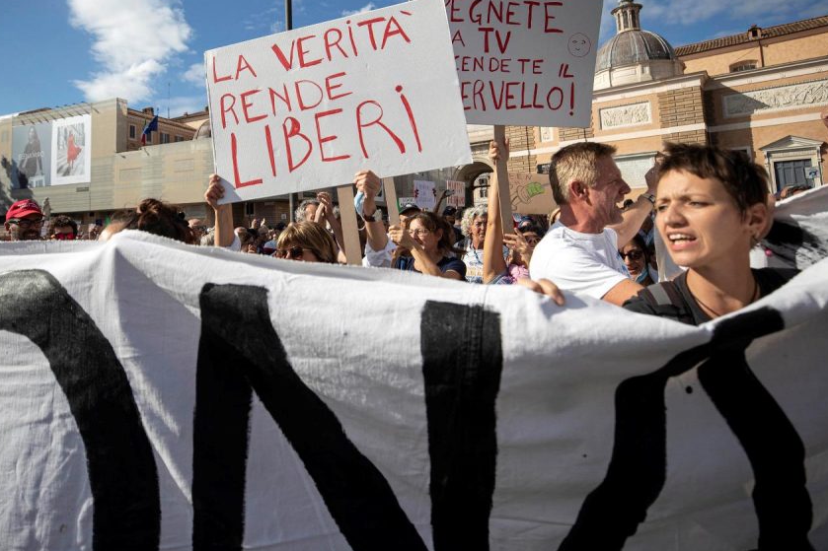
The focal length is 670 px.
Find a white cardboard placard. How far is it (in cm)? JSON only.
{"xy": [336, 102], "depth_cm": 266.8}
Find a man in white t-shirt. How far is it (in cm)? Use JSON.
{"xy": [591, 224], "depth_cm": 225.5}
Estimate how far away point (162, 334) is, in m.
1.742
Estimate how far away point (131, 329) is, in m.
1.754
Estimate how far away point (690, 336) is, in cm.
141.0
